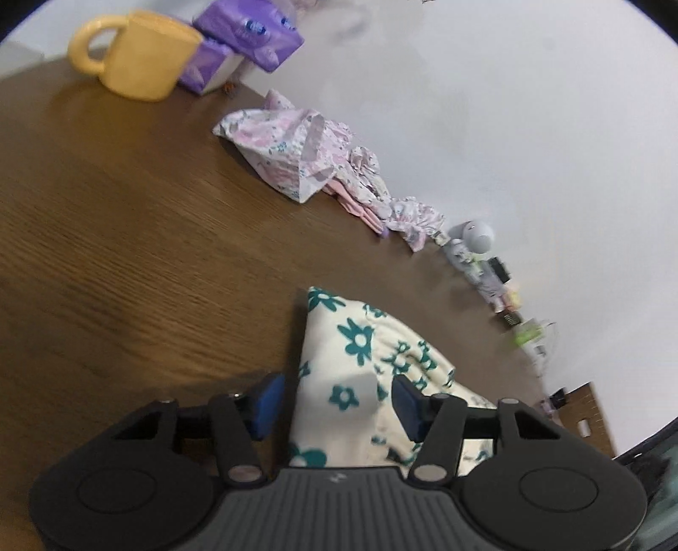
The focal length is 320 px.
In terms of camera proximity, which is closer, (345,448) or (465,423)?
(465,423)

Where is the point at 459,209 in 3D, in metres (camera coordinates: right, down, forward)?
(0.302, -0.243, 0.717)

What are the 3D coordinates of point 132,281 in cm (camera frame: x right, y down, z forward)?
(-10.7, -1.3, 13.7)

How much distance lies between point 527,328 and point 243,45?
1.051 meters

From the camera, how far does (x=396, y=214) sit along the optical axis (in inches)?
19.51

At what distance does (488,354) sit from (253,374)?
496 millimetres

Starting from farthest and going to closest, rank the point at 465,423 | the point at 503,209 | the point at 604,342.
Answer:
1. the point at 604,342
2. the point at 503,209
3. the point at 465,423

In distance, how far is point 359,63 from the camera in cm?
46.8

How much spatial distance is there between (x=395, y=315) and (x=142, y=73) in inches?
14.42

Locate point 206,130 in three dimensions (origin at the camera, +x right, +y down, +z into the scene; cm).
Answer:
(-13.8, -18.4, 27.1)

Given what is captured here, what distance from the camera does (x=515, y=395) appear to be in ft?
1.758

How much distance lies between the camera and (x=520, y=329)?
3.028 feet

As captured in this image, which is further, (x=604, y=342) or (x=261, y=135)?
(x=604, y=342)

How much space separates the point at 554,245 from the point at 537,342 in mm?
341

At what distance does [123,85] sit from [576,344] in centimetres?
176.3

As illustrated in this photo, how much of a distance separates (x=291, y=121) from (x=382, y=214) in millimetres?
230

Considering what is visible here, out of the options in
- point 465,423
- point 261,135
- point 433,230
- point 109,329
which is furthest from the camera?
point 433,230

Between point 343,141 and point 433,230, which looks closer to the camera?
point 343,141

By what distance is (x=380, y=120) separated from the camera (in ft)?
1.829

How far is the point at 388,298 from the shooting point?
1.126 feet

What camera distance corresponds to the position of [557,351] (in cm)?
121.2

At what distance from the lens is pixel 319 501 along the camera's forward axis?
0.050m

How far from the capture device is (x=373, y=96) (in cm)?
51.9
